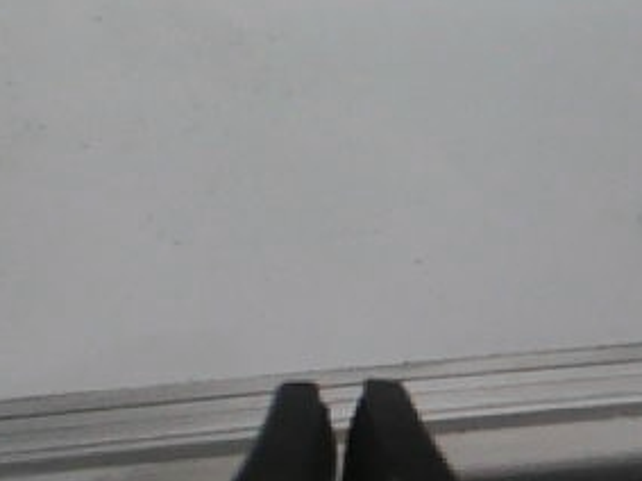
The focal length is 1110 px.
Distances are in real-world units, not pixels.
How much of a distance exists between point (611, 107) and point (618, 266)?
0.026 metres

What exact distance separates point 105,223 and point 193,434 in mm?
35

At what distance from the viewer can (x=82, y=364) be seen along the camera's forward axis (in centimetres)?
16.9

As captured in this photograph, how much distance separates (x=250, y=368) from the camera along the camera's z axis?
6.67 inches

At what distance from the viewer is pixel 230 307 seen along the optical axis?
0.171 metres

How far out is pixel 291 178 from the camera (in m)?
0.176

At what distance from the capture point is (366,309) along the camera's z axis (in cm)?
17.3

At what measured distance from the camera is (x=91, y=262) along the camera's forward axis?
0.171 metres

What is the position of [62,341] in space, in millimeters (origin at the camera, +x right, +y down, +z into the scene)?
(-38, 15, 169)

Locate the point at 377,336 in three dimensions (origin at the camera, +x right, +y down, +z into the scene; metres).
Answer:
(0.009, 0.015, 0.172)

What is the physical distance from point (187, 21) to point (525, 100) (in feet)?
0.185

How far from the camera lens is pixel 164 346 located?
0.170 meters

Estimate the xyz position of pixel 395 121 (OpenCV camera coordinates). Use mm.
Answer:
(12, -19, 179)

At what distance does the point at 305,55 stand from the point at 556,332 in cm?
5.9

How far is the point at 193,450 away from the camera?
0.165 m

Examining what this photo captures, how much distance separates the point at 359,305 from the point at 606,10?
0.213 ft

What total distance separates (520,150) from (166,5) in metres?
0.062

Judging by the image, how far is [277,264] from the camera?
173mm
